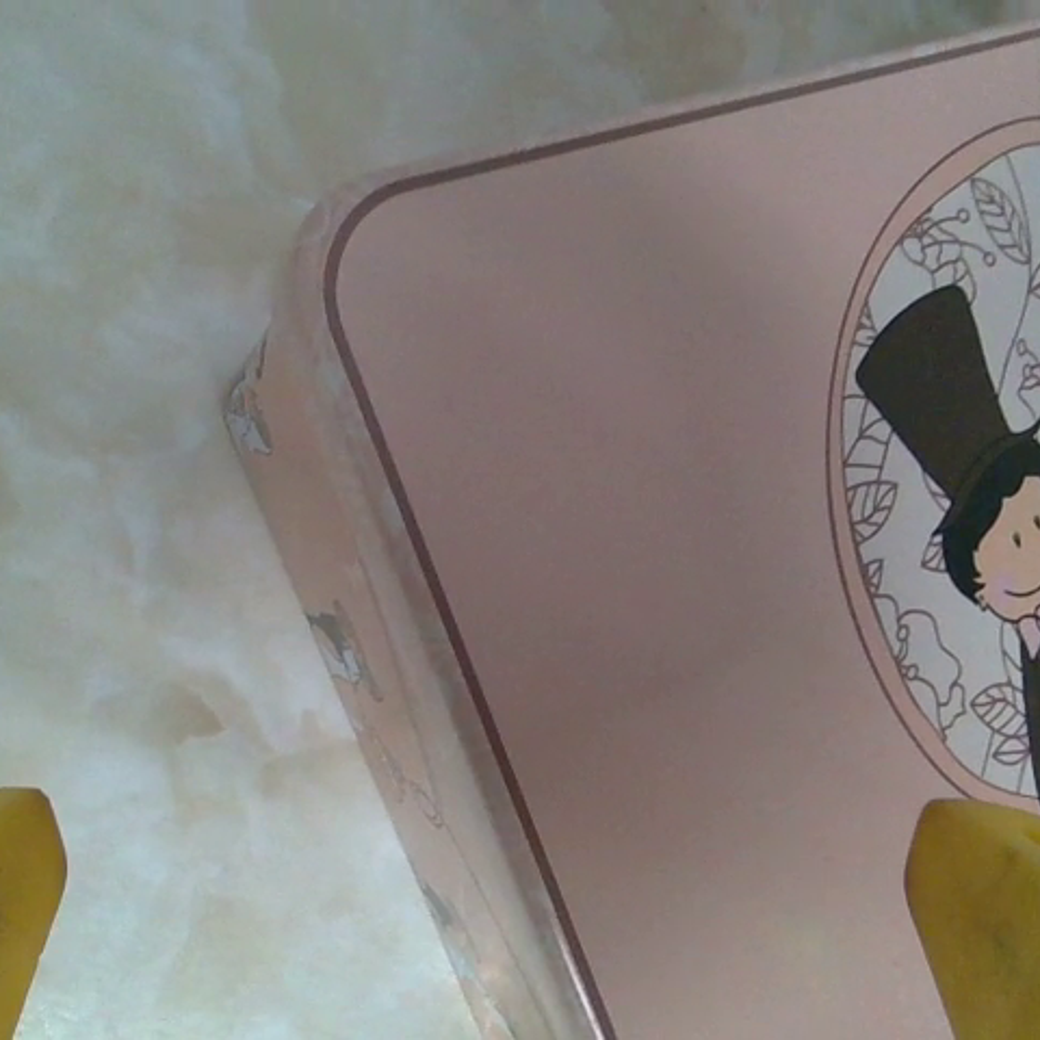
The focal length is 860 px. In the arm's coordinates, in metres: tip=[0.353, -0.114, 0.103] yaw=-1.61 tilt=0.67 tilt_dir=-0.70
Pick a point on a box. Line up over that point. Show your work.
Box: pixel (700, 449)
Spot straight below the gripper: (460, 822)
Error right in the picture ~ 0.032 m
Error up in the picture ~ 0.046 m
Picture right, in the arm's axes = (cos(yaw), sin(yaw)) = (cos(-1.61), sin(-1.61)) = (-0.039, -0.999)
Picture up, in the arm's axes = (-sin(yaw), cos(yaw)) = (0.999, -0.039)
Move = error right * picture right + error up * picture up = 0.032 * (-0.039, -0.999) + 0.046 * (0.999, -0.039) = (0.045, -0.034) m
Goal = tip + move = (0.353, -0.114) + (0.045, -0.034) = (0.398, -0.148) m
Length of the move = sqrt(0.045**2 + (-0.034)**2) = 0.056 m
Already lined up (within 0.02 m)? 0.056 >= 0.02, so no
